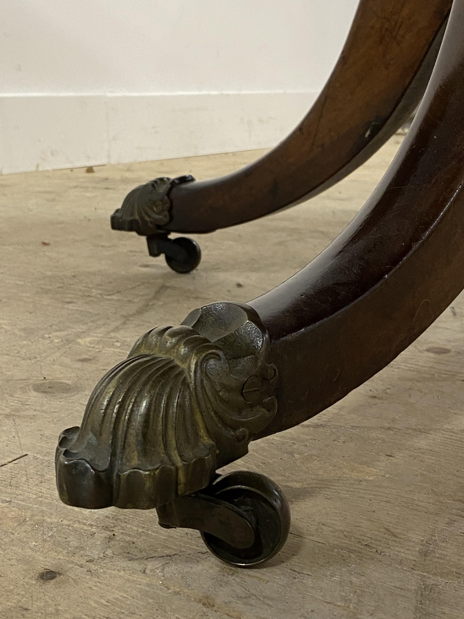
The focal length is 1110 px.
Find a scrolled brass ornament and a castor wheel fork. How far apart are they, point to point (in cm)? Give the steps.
Scrolled brass ornament: at (171, 412), depth ≈ 39.9 cm
Castor wheel fork: at (234, 517), depth ≈ 41.5 cm
Gap across the image ≈ 4.6 cm
Depth gap = 41.5 - 39.9 = 1.6 cm
Distance = sqrt(gap across the image^2 + depth gap^2) = sqrt(4.6^2 + 1.6^2) = 4.9 cm
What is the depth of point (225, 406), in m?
0.408
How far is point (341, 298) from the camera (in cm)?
43.1
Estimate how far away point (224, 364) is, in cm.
40.9
